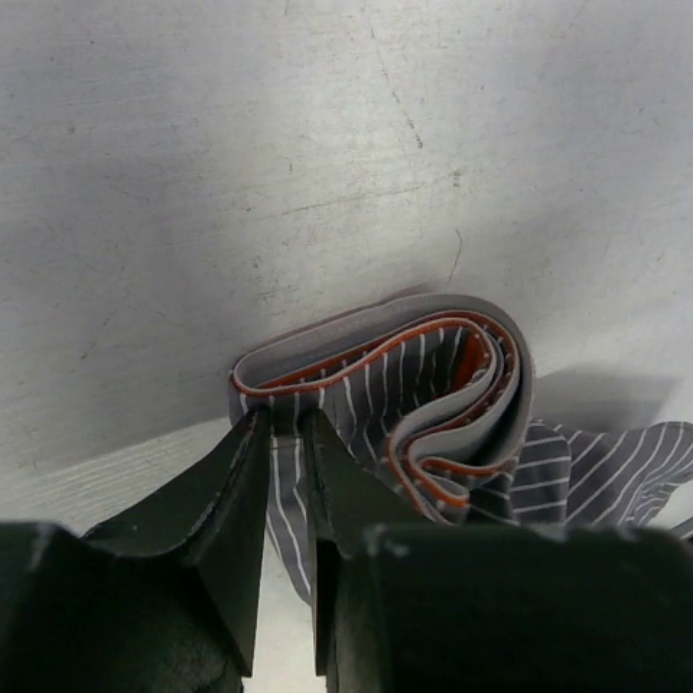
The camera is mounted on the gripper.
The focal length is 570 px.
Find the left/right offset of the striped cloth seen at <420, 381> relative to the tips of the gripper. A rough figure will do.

right 4 centimeters

